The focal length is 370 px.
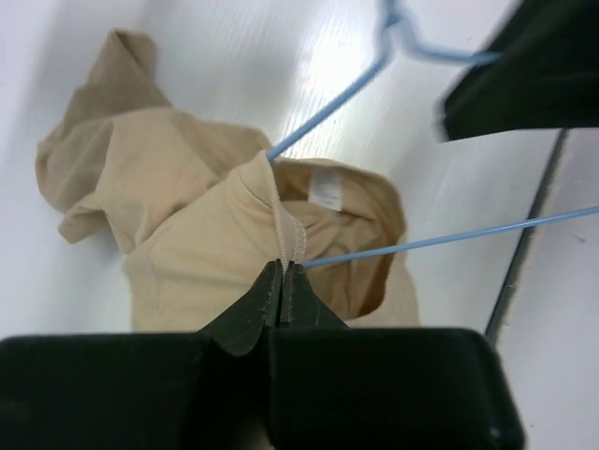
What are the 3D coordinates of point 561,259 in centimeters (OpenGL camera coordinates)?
(23.9, -3.1, -33.7)

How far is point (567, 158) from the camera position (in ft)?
1.103

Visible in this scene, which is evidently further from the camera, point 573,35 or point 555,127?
point 555,127

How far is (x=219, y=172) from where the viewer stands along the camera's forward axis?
0.286m

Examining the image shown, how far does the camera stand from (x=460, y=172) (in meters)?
0.338

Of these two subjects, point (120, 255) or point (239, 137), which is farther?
point (120, 255)

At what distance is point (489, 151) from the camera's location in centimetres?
33.8

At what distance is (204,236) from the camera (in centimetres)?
19.6

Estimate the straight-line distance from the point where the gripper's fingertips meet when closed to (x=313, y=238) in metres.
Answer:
0.161

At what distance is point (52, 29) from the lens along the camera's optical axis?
335mm

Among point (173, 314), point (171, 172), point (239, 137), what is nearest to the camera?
point (173, 314)

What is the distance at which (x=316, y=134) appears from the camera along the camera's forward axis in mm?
336

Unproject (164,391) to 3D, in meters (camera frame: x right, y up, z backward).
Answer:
(-0.012, -0.014, -0.030)

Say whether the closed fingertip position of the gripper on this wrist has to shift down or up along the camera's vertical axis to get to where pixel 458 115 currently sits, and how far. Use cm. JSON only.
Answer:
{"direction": "up", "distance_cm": 6.6}

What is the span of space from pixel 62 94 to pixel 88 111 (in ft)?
0.152

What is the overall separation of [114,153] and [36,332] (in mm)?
210

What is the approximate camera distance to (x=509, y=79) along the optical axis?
0.138m

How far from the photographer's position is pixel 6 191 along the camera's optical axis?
0.339 metres

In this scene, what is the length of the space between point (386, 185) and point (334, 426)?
0.294m

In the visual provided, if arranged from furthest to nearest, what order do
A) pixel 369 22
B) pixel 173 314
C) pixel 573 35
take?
pixel 369 22
pixel 173 314
pixel 573 35

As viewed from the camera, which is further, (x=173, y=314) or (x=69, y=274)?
(x=69, y=274)

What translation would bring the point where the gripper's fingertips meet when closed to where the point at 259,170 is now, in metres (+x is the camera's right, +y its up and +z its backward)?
(-0.013, 0.044, -0.020)

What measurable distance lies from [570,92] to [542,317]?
0.887ft

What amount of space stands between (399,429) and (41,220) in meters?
0.401

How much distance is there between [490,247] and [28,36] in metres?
0.470

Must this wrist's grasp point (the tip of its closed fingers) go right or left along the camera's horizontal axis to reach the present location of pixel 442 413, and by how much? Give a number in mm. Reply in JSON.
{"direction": "right", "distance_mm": 18}

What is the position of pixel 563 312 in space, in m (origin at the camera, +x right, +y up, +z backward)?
(0.243, -0.081, -0.338)
